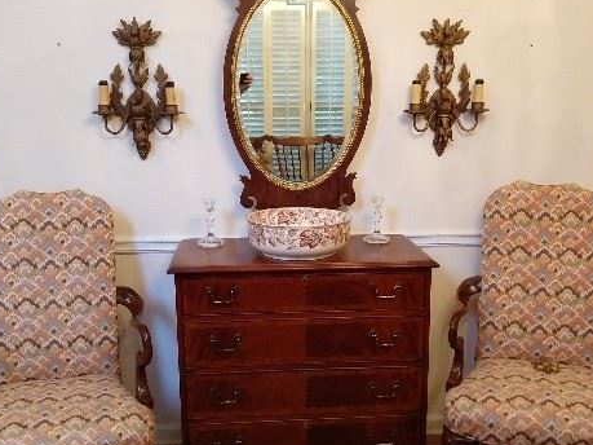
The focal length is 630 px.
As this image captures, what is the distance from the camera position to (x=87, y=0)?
2.31 metres

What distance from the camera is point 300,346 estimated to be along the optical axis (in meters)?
2.18

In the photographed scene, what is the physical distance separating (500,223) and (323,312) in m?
0.78

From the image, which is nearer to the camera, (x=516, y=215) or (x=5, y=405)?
(x=5, y=405)

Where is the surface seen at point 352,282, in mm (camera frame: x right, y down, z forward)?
(192, 209, 2165)

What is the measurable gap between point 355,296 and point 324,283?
0.39ft

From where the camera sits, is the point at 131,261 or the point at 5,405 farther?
the point at 131,261

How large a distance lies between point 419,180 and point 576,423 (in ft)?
3.55

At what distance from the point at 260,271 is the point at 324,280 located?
23 centimetres

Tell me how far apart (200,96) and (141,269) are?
28.9 inches

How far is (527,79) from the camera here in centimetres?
250

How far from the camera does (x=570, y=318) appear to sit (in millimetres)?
2357

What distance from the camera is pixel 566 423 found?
192cm

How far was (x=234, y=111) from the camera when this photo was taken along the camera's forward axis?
7.76 ft

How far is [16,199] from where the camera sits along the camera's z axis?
2.26 meters

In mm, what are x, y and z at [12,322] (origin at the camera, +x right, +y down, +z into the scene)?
(-1009, 356, 2206)

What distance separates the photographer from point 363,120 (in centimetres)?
242

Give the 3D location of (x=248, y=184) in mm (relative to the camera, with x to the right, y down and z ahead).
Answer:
(-187, -148, 2451)

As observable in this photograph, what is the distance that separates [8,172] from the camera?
2.41 m

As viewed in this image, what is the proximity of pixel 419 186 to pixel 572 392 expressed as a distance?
0.97m
